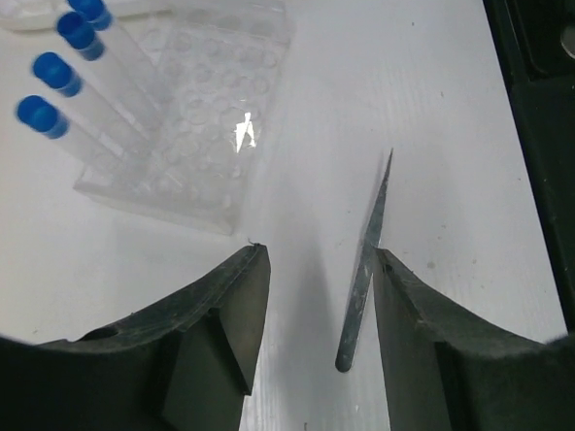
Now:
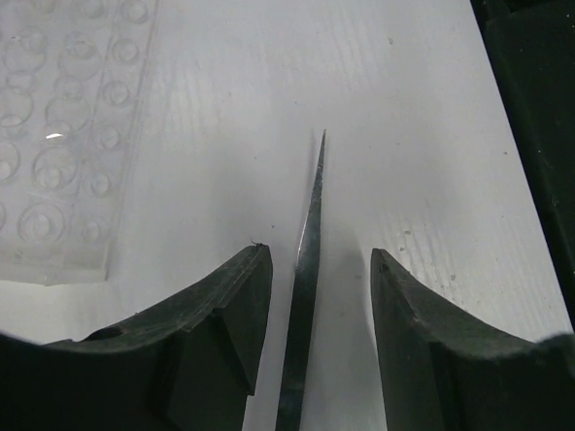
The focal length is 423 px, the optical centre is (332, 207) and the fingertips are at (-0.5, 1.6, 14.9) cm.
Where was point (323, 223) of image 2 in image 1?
[384, 213]
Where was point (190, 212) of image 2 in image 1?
[292, 196]
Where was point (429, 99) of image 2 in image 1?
[467, 136]
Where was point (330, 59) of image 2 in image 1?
[398, 103]
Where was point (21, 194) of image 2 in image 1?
[183, 172]
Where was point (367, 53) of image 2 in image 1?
[425, 101]
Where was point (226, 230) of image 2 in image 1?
[315, 210]
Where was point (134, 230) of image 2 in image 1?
[254, 204]
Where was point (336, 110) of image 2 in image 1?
[400, 137]
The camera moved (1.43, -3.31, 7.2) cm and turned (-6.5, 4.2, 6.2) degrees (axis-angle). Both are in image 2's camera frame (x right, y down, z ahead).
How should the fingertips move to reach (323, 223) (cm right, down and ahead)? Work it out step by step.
Match in image 1: (384, 213)
Lens distortion: small
Corrected for the turn = (384, 213) rotated by (6.5, -4.2, -6.2) degrees = (351, 161)
Shift in y = 161 - 223 = -62 px
Pixels from centre = 161 - 207 = -46 px
Depth = (focal length * move down - pixels from centre * move ahead) / shift = (423 * (-3.31) - (-46) * 7.2) / (-62) = (-1400.13 - (-331.2)) / (-62) = -1068.93 / (-62) = 17.2 cm
Right of the camera = (x - centre x) * depth / focal length = (323 - 332) * 17.2 / 423 = -0.4 cm
Down from the camera = (y - centre y) * depth / focal length = (223 - 207) * 17.2 / 423 = 0.7 cm
From the fingertips = (right, down, depth) - fingertips = (-0.4, 0.7, 17.2) - (-0.5, 1.6, 14.9) = (0.1, -0.9, 2.3) cm
Is that point where the fingertips would close? no
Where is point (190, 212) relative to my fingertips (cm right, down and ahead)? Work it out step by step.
Match in image 1: (292, 196)
Lens distortion: small
Corrected for the turn = (292, 196) rotated by (6.5, -4.2, -6.2) degrees = (256, 154)
Shift in x = 256 - 190 = 66 px
Pixels from centre = 256 - 332 = -76 px
Depth = (focal length * move right - pixels from centre * move ahead) / shift = (423 * 1.43 - (-76) * 7.2) / 66 = (604.89 - (-547.2)) / 66 = 1152.09 / 66 = 17.5 cm
Right of the camera = (x - centre x) * depth / focal length = (190 - 332) * 17.5 / 423 = -5.9 cm
Down from the camera = (y - centre y) * depth / focal length = (212 - 207) * 17.5 / 423 = 0.2 cm
From the fingertips = (right, down, depth) - fingertips = (-5.9, 0.2, 17.5) - (-0.5, 1.6, 14.9) = (-5.4, -1.4, 2.6) cm
Is that point where the fingertips would close? no
